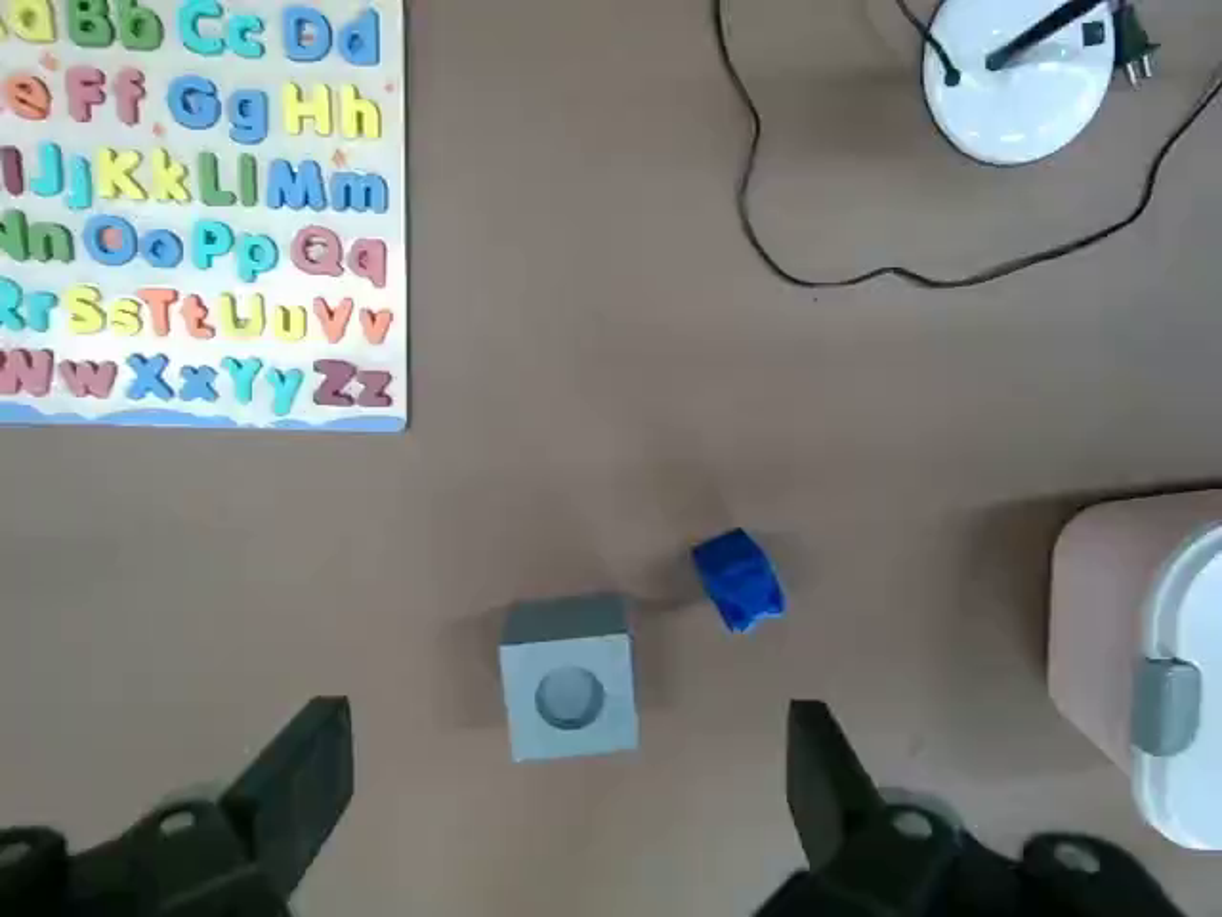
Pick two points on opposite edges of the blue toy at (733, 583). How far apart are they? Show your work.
True size ≈ 4.8 cm
Endpoints: (710, 594), (772, 565)
Size in pixels = √((772 - 710)² + (594 - 565)²) = 68 px
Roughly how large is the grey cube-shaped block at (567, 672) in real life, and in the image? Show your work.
True size ≈ 11.5 cm
Endpoints: (560, 598), (575, 756)
Size in pixels = √((575 - 560)² + (756 - 598)²) = 159 px
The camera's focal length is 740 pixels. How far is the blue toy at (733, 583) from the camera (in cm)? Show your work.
Distance = focal length × true size / size in pixels = 740 × 4.8 / 68 = 52.2 cm
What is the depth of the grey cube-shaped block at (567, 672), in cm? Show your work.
Distance = focal length × true size / size in pixels = 740 × 11.5 / 159 = 53.5 cm
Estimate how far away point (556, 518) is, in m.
0.573
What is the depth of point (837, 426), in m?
0.576
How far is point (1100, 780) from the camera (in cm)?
66.4
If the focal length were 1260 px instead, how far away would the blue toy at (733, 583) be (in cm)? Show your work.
Distance = focal length × true size / size in pixels = 1260 × 4.8 / 68 = 88.9 cm
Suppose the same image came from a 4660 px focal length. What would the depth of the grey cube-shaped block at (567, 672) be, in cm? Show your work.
Distance = focal length × true size / size in pixels = 4660 × 11.5 / 159 = 337.0 cm
